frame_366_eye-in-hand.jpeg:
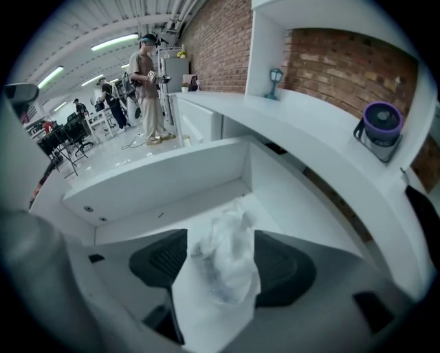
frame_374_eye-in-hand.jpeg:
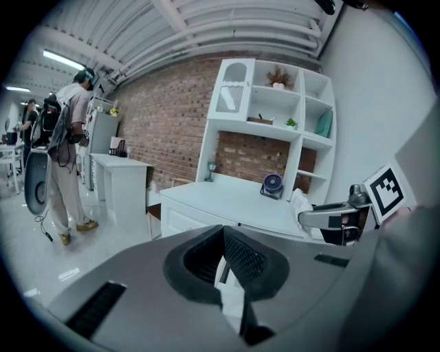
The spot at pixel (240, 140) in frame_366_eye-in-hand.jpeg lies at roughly 140 mm from the camera.
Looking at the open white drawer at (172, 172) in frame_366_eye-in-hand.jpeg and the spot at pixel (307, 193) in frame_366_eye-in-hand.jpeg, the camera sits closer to the spot at pixel (307, 193) in frame_366_eye-in-hand.jpeg.
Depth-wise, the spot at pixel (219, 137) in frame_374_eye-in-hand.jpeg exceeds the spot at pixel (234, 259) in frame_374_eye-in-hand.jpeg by 956 mm.
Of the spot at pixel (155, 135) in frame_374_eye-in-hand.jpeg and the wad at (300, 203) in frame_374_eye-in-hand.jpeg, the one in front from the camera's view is the wad at (300, 203) in frame_374_eye-in-hand.jpeg.
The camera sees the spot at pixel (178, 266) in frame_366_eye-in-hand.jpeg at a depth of 68 mm.
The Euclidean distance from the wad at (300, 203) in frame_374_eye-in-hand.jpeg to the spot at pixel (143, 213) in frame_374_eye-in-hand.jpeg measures 1727 mm.
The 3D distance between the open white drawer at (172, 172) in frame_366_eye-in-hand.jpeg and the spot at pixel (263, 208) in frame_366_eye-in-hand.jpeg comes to 140 mm.
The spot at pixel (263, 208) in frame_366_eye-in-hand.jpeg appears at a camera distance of 151 mm.
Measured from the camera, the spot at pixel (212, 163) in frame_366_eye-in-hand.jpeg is 139 mm away.
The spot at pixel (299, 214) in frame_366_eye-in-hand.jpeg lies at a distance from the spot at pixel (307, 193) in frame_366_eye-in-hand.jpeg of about 27 mm.
